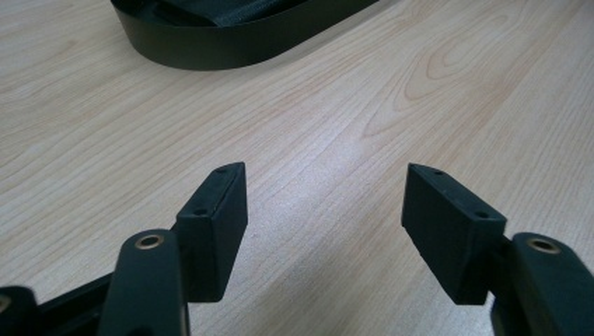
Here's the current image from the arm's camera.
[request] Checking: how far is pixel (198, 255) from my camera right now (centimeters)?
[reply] 7
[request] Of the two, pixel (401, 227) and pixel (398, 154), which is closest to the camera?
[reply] pixel (401, 227)
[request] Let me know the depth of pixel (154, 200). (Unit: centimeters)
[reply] 15
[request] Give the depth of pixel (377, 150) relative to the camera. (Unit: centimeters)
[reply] 17
